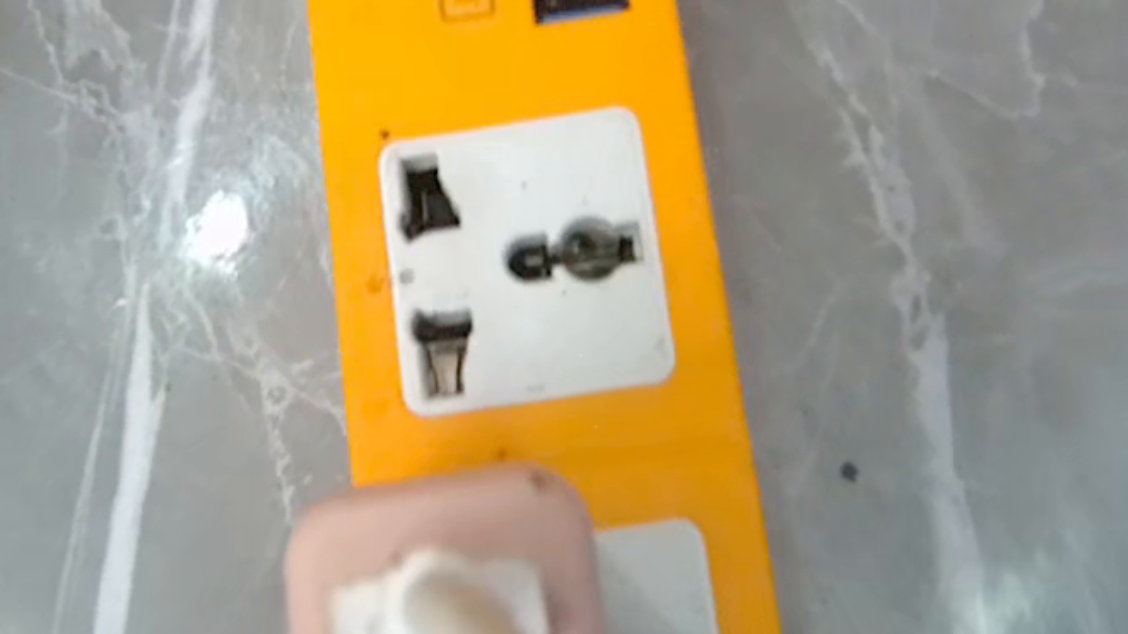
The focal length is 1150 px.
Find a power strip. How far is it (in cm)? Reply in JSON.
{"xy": [528, 277], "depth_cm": 14.4}
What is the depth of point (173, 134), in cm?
18.3
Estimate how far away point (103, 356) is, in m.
0.177
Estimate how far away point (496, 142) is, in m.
0.148
